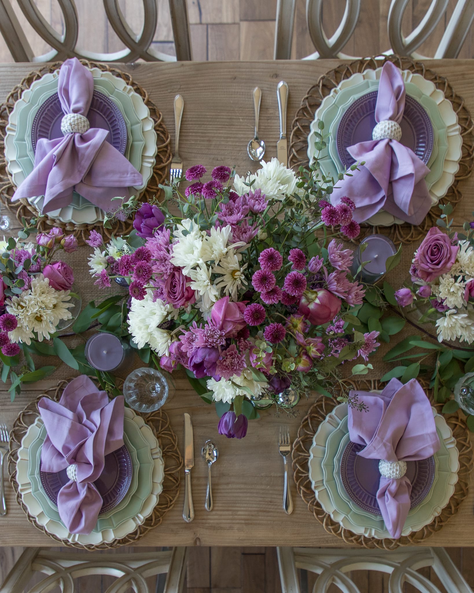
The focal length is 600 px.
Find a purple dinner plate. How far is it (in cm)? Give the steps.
Pixel: (367, 122)
Edges: (338, 126), (432, 128)
Size in pixels = sqrt((432 - 338)**2 + (128 - 126)**2) = 94 px
Physical size ~ 20.2 cm
Depth = focal length * physical size / size in pixels = 600 * 20.2 / 94 = 128.9 cm
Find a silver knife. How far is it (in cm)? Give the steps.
Pixel: (187, 470)
Edges: (188, 414), (188, 522)
Size in pixels = 522 - 414 = 108 px
Physical size ~ 22.8 cm
Depth = focal length * physical size / size in pixels = 600 * 22.8 / 108 = 126.7 cm
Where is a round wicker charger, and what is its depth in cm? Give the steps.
Pixel: (167, 453)
Edges: (10, 440), (179, 490)
Size in pixels = sqrt((179 - 10)**2 + (490 - 440)**2) = 176 px
Physical size ~ 37.2 cm
Depth = focal length * physical size / size in pixels = 600 * 37.2 / 176 = 126.8 cm
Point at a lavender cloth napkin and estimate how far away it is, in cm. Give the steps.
Pixel: (387, 165)
Edges: (386, 210), (390, 62)
Size in pixels = sqrt((390 - 386)**2 + (210 - 62)**2) = 148 px
Physical size ~ 30.8 cm
Depth = focal length * physical size / size in pixels = 600 * 30.8 / 148 = 124.9 cm
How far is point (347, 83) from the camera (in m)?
1.311
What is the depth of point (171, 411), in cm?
129.1
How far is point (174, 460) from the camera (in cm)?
127.3
